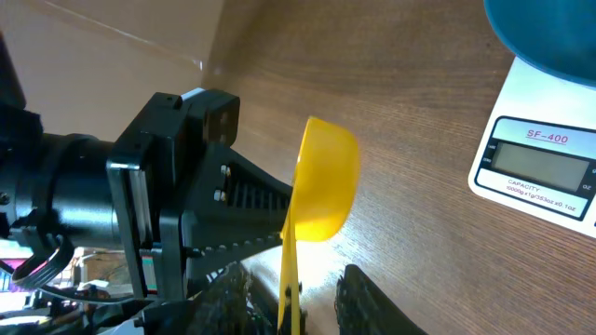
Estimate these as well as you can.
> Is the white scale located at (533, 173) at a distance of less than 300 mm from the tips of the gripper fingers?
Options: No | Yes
Yes
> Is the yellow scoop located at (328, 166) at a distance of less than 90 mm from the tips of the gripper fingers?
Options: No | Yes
Yes
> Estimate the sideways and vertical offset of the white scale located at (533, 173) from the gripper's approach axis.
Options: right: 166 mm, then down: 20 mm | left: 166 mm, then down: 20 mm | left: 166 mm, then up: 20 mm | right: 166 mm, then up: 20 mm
right: 166 mm, then down: 20 mm
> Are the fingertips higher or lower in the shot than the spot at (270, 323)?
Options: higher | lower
higher
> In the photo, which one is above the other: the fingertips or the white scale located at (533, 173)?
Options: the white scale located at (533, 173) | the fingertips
the white scale located at (533, 173)
